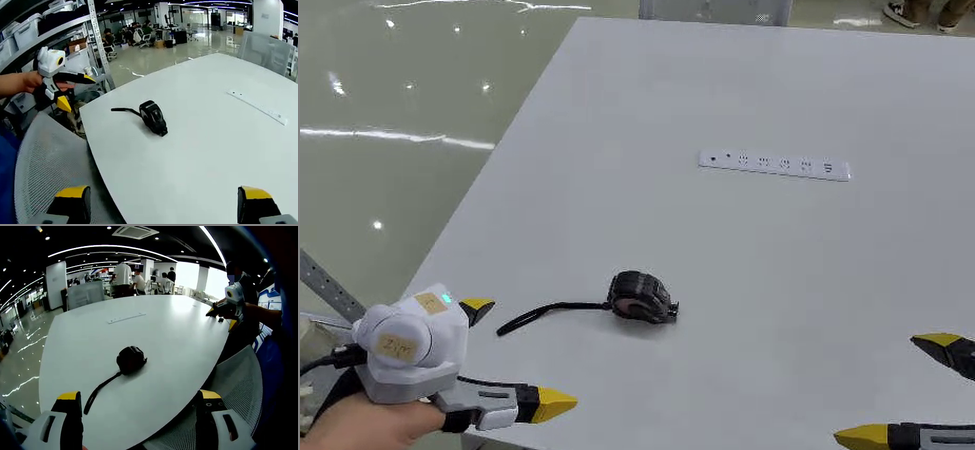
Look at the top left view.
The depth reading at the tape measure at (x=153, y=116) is 39.1 cm.
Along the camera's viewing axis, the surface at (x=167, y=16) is 517.6 cm out.
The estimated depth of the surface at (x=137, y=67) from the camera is 339.2 cm.
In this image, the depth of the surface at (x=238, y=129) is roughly 36.6 cm.
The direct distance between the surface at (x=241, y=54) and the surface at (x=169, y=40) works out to 399.0 cm.
